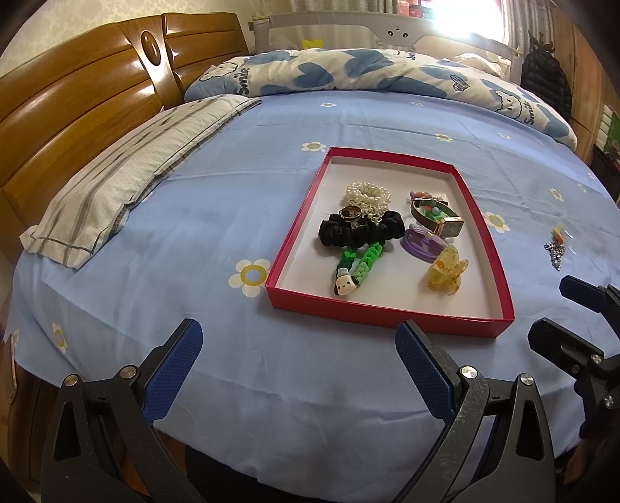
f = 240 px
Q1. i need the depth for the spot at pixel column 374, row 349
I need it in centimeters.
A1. Looks like 16.6 centimeters.

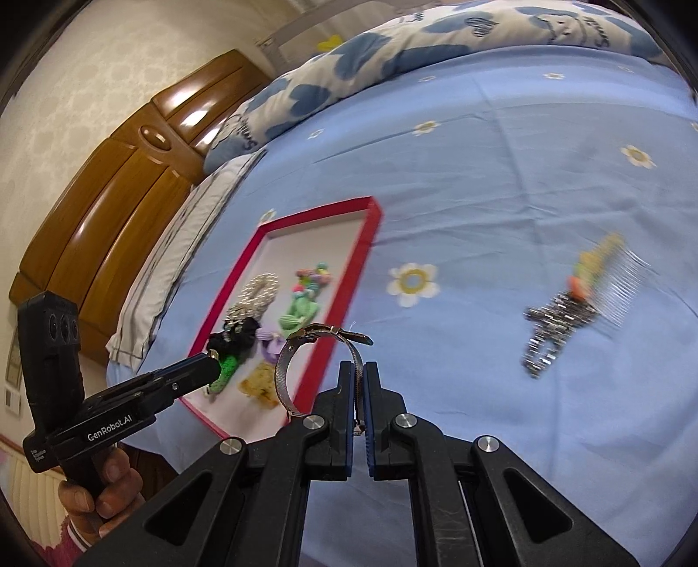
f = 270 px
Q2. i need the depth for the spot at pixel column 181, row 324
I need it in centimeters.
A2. Looks like 43.4 centimeters.

